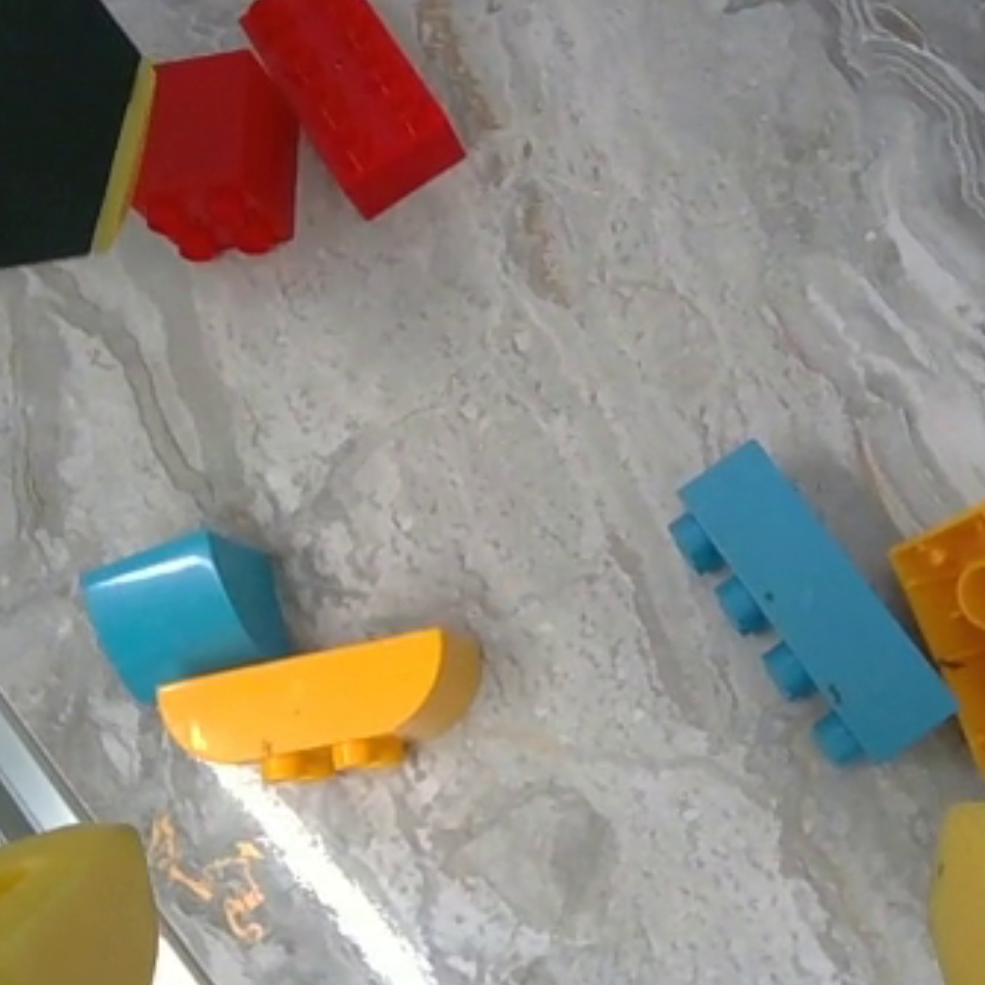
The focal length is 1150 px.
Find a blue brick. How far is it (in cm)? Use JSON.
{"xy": [795, 586], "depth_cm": 21.8}
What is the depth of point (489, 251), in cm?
28.9
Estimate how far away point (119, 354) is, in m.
0.304
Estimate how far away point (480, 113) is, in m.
0.301
